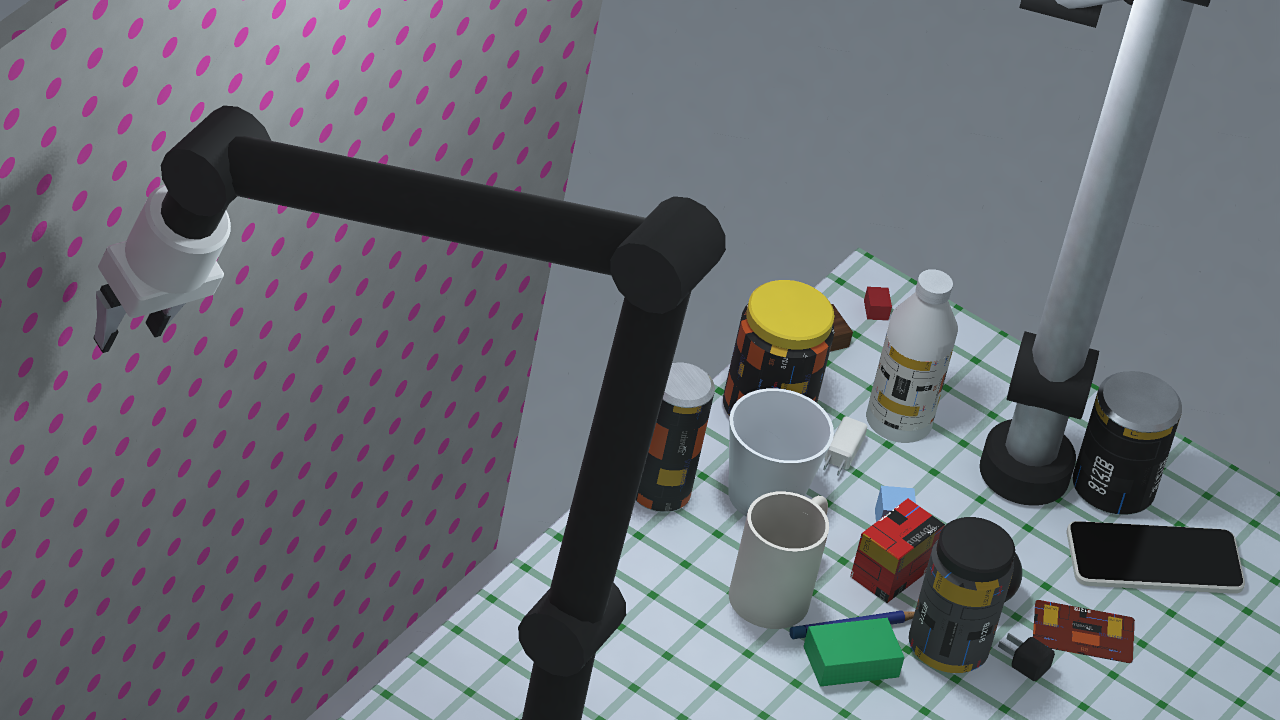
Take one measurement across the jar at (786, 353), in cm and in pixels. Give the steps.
Actual span ≈ 8.0 cm
Endpoints: (735, 342), (826, 362)
Span in pixels = √((826 - 735)² + (362 - 342)²) = 93 px
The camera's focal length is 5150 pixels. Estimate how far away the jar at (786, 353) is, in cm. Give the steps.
Distance = focal length × actual span / span in pixels = 5150 × 8.0 / 93 = 443.0 cm
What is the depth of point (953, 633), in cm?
424.7
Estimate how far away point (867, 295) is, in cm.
459.0
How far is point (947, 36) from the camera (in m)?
5.894
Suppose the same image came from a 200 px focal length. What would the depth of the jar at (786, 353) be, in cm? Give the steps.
Distance = focal length × actual span / span in pixels = 200 × 8.0 / 93 = 17.2 cm
